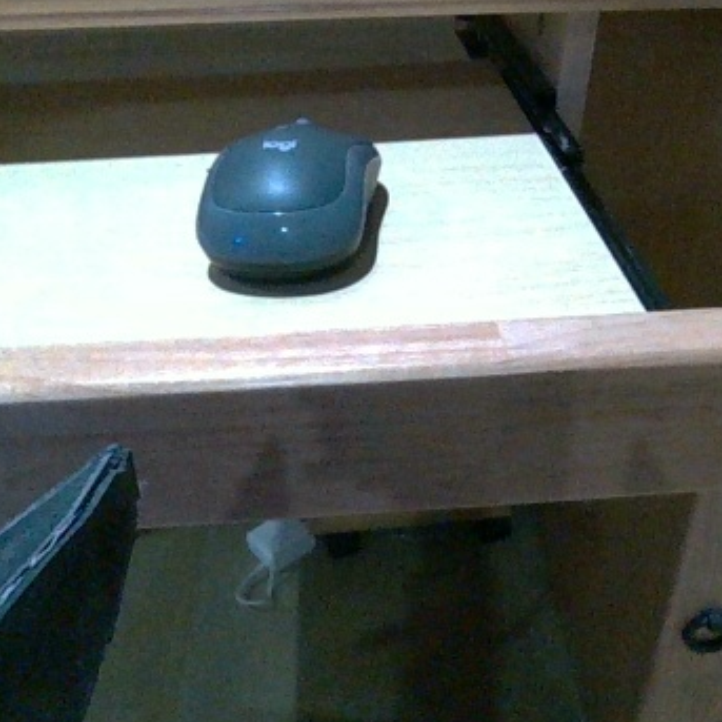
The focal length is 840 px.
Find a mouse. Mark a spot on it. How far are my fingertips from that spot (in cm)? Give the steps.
Where the fingertips would meet: at (468, 480), depth: about 10.0 cm
Mouse: at (287, 196), depth: about 26.4 cm
Forward = object depth - fingertip depth = 26.4 - 10.0 = 16.4 cm
Right of the fingertips: about -4.4 cm
Down from the fingertips: about -5.2 cm
Distance = sqrt(forward^2 + right^2 + down^2) = sqrt(16.4^2 + (-4.4)^2 + (-5.2)^2) = 17.8 cm
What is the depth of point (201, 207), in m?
0.27
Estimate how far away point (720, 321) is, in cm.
22.1
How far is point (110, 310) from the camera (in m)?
0.27
